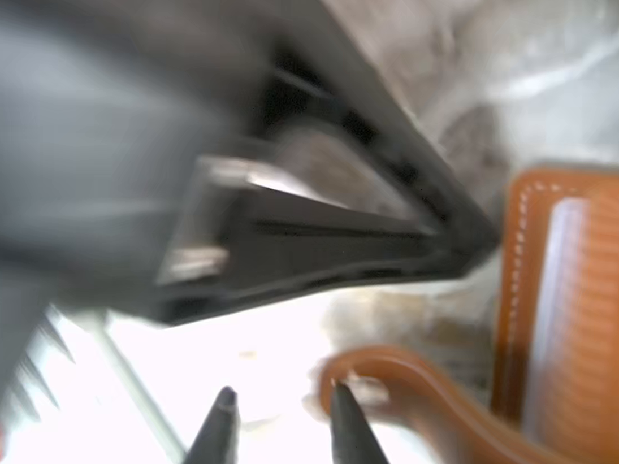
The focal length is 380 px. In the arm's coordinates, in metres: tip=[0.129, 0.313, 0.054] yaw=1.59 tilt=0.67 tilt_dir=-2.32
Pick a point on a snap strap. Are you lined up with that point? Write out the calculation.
Snap strap: pixel (395, 382)
Going straight down, the gripper lands at: (332, 352)
Error right in the picture ≈ 0.024 m
Error up in the picture ≈ 0.004 m
Picture right, in the arm's axes = (cos(yaw), sin(yaw)) = (cos(1.59), sin(1.59)) = (-0.019, 1.000)
Picture up, in the arm's axes = (-sin(yaw), cos(yaw)) = (-1.000, -0.019)
Move = error right × picture right + error up × picture up = 0.024 × (-0.019, 1.000) + 0.004 × (-1.000, -0.019) = (-0.004, 0.024) m
Goal = tip + move = (0.129, 0.313) + (-0.004, 0.024) = (0.125, 0.337) m
Length of the move = √((-0.004)² + 0.024²) = 0.024 m
Lined up (within 0.02 m)? 0.024 ≥ 0.02, so no
